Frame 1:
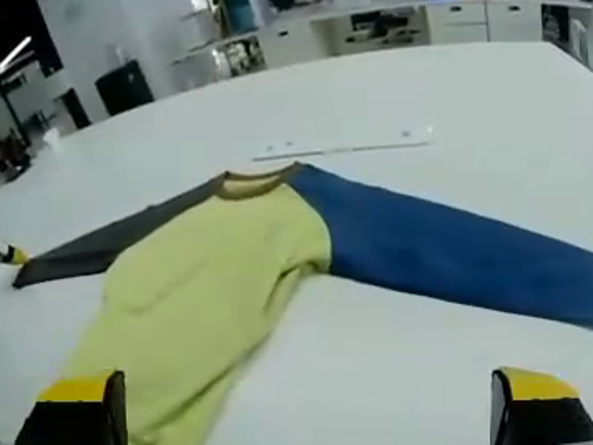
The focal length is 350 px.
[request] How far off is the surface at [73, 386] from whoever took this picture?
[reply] 3.4 inches.
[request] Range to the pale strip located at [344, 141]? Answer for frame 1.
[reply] 21.9 inches.
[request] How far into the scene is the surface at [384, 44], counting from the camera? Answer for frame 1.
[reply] 147.0 inches.
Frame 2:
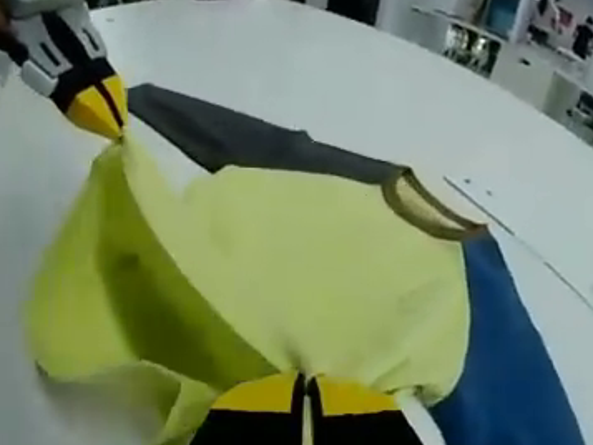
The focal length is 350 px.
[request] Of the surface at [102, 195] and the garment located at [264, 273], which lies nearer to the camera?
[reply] The surface at [102, 195].
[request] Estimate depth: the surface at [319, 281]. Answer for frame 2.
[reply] 11.4 inches.
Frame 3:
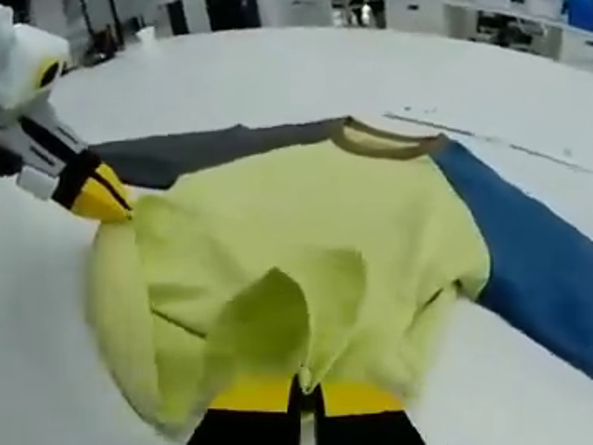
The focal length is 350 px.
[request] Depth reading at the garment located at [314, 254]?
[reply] 9.9 inches.
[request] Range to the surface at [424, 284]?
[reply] 8.9 inches.
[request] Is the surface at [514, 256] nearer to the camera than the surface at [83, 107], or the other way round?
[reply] The surface at [514, 256].
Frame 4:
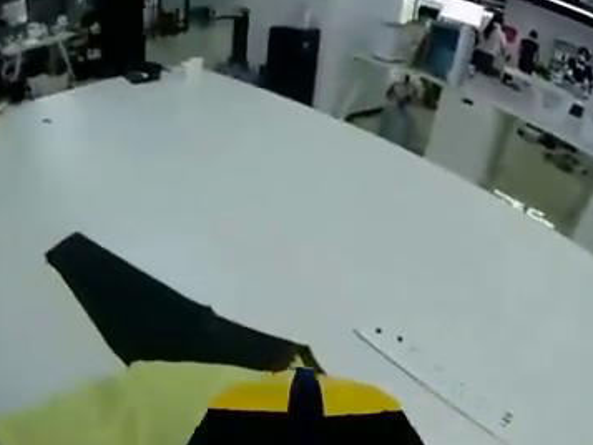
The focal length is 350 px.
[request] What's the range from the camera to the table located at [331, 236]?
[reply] 25.2 inches.
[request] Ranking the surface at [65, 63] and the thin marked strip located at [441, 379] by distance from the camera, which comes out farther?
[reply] The surface at [65, 63].
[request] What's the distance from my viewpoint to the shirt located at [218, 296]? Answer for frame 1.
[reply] 14.1 inches.
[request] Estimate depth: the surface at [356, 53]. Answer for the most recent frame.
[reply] 101.9 inches.
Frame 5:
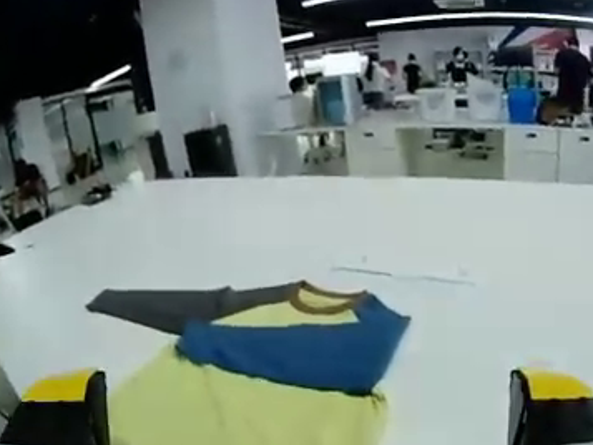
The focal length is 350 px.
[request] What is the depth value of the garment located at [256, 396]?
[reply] 16.0 inches.
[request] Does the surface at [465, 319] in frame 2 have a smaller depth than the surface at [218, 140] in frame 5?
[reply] Yes.
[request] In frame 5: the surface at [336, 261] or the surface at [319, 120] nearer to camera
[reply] The surface at [336, 261].
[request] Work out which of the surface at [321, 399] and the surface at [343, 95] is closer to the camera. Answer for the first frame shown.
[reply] The surface at [321, 399].
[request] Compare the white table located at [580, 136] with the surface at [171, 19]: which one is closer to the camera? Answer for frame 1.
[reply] The white table located at [580, 136].
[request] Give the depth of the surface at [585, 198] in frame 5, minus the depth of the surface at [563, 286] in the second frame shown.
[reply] 17.5 inches.
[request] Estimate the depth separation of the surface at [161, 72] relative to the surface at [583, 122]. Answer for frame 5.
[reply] 56.2 inches.
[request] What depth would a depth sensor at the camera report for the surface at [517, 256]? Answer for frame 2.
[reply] 13.4 inches.
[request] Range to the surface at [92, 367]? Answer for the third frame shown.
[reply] 8.3 inches.
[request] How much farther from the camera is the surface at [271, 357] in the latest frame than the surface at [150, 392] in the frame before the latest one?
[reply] 4.4 inches.
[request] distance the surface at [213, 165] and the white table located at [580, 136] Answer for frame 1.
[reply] 24.8 inches.
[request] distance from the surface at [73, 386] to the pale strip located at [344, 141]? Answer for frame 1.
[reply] 20.7 inches.
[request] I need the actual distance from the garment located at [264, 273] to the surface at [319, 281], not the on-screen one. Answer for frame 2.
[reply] 1.8 inches.
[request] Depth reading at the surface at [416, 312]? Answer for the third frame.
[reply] 8.3 inches.
